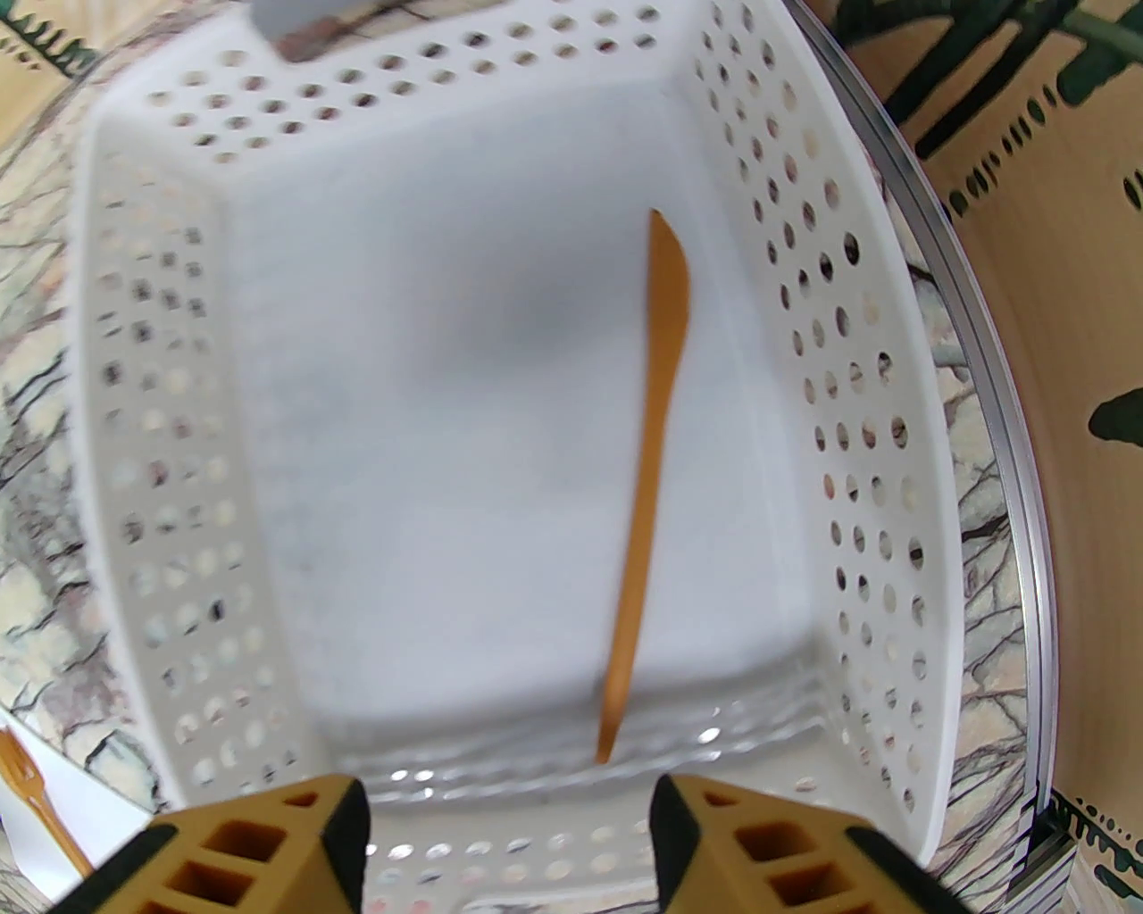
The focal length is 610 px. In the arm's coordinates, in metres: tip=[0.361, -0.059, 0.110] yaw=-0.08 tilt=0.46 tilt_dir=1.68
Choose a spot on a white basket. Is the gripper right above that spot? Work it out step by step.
White basket: pixel (359, 321)
Spot straight below the gripper: (554, 601)
Offset right in the image ~ -0.066 m
Offset up in the image ~ 0.095 m
Image right, in the arm's axes = (cos(yaw), sin(yaw)) = (cos(-0.08), sin(-0.08)) = (0.997, -0.080)
Image up, in the arm's axes = (-sin(yaw), cos(yaw)) = (0.080, 0.997)
Move = offset right * image right + offset up * image up = -0.066 * (0.997, -0.080) + 0.095 * (0.080, 0.997) = (-0.058, 0.100) m
Goal = tip + move = (0.361, -0.059) + (-0.058, 0.100) = (0.303, 0.041) m
Distance to move = sqrt((-0.058)**2 + 0.100**2) = 0.116 m
Lined up (within 0.02 m)? 0.116 >= 0.02, so no
